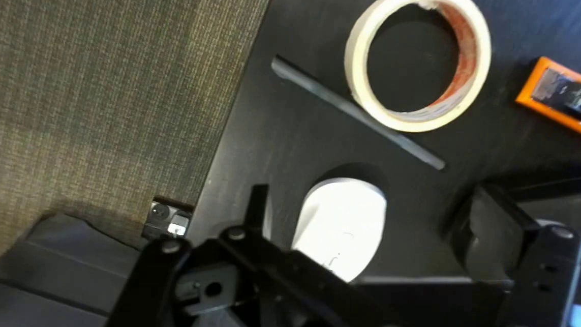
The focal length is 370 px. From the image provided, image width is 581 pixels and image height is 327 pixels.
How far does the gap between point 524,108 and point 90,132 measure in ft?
3.256

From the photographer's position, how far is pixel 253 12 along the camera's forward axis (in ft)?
3.008

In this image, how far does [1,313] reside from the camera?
759 millimetres

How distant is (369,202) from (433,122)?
0.073 meters

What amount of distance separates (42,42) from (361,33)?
950 millimetres

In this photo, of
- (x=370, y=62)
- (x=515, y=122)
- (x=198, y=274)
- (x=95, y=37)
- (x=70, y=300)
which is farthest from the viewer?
(x=95, y=37)

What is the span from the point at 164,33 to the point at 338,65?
0.782 m

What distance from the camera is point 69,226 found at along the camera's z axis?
1030 mm

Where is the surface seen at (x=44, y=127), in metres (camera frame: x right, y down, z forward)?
(-0.625, -0.091, 0.974)

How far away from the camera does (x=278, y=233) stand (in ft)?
0.980

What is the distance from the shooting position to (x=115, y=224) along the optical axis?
1.071 metres

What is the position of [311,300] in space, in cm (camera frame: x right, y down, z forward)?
(0.5, 3.0, 8.1)

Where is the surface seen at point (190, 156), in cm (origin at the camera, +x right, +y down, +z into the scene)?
(-27.1, -1.9, 102.2)

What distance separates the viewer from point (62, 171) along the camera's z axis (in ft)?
3.329

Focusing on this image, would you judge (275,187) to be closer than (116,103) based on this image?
Yes

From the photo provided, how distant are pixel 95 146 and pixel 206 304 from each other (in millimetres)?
1010

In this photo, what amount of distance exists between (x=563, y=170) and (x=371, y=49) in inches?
7.47

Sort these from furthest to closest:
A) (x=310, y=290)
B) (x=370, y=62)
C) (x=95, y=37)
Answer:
(x=95, y=37), (x=370, y=62), (x=310, y=290)

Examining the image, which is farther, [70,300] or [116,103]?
[116,103]

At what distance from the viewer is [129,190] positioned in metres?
1.042

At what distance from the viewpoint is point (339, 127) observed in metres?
0.274

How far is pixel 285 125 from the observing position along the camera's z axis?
0.271 m

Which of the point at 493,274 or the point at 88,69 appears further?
the point at 88,69
